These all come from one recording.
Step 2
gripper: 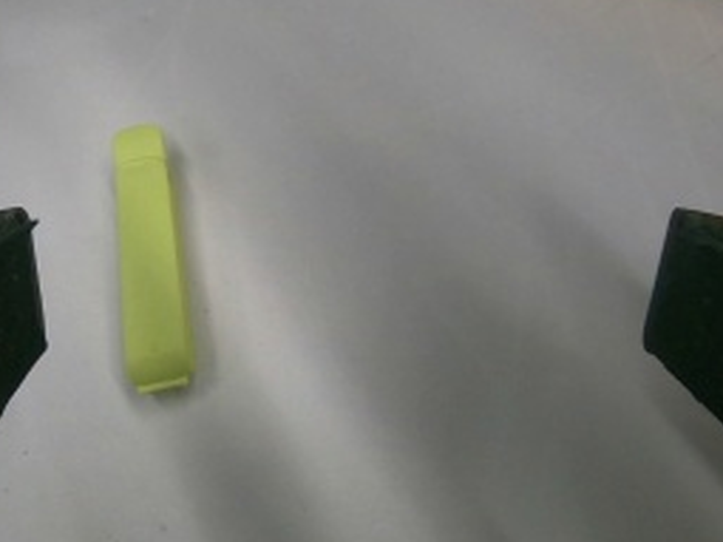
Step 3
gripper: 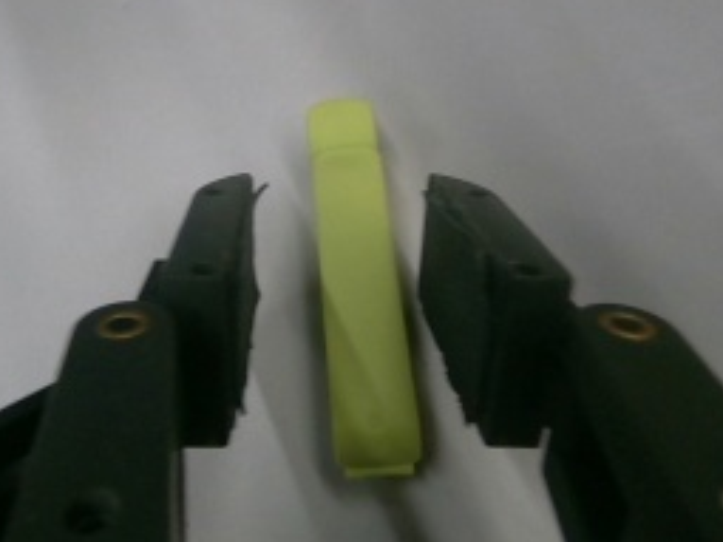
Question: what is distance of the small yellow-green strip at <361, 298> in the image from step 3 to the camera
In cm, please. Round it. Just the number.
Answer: 10

